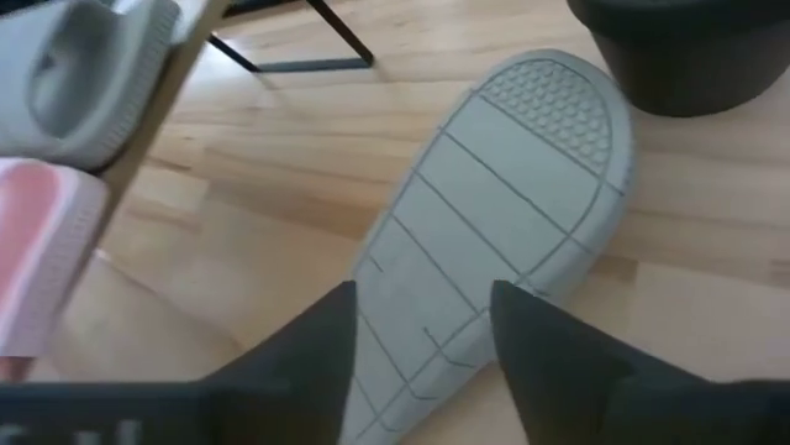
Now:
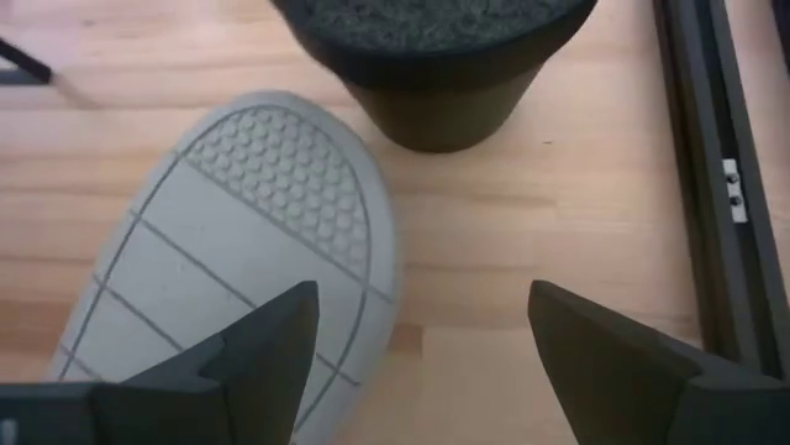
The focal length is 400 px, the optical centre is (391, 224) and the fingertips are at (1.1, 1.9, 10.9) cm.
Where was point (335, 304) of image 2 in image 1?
[575, 190]
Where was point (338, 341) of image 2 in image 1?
[574, 216]
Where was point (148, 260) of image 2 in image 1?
[447, 158]
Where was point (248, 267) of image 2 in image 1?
[514, 164]
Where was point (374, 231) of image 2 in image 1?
[615, 144]
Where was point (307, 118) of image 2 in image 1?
[570, 66]
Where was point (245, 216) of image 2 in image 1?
[516, 132]
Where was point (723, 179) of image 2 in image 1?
out of view
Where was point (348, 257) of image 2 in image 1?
[591, 160]
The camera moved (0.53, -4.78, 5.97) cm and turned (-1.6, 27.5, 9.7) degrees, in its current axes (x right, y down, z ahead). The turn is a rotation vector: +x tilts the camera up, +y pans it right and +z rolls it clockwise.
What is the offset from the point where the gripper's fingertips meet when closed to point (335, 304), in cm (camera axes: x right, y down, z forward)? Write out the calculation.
In image 1: (575, 190)
Lens distortion: small
Corrected for the turn = (575, 190) rotated by (1.6, -27.5, -9.7) degrees = (364, 170)
Shift in y = 170 - 304 = -134 px
Pixels from centre = 170 - 224 = -54 px
Depth = (focal length * move down - pixels from centre * move ahead) / shift = (400 * (-4.78) - (-54) * 5.97) / (-134) = (-1912 - (-322.38)) / (-134) = -1589.62 / (-134) = 11.9 cm
Right of the camera = (x - centre x) * depth / focal length = (335 - 391) * 11.9 / 400 = -1.7 cm
Down from the camera = (y - centre y) * depth / focal length = (304 - 224) * 11.9 / 400 = 2.4 cm
From the fingertips = (right, down, depth) - fingertips = (-1.7, 2.4, 11.9) - (1.1, 1.9, 10.9) = (-2.8, 0.5, 1.0) cm
If I closed now, would that point be between the fingertips? maybe
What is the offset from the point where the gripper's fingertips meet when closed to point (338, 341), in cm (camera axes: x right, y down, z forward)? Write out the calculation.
In image 1: (574, 216)
Lens distortion: small
Corrected for the turn = (574, 216) rotated by (1.6, -27.5, -9.7) degrees = (367, 193)
Shift in y = 193 - 341 = -148 px
Pixels from centre = 193 - 224 = -31 px
Depth = (focal length * move down - pixels from centre * move ahead) / shift = (400 * (-4.78) - (-31) * 5.97) / (-148) = (-1912 - (-185.07)) / (-148) = -1726.93 / (-148) = 11.7 cm
Right of the camera = (x - centre x) * depth / focal length = (338 - 391) * 11.7 / 400 = -1.6 cm
Down from the camera = (y - centre y) * depth / focal length = (341 - 224) * 11.7 / 400 = 3.4 cm
From the fingertips = (right, down, depth) - fingertips = (-1.6, 3.4, 11.7) - (1.1, 1.9, 10.9) = (-2.7, 1.5, 0.8) cm
If I closed now, would that point be between the fingertips? maybe
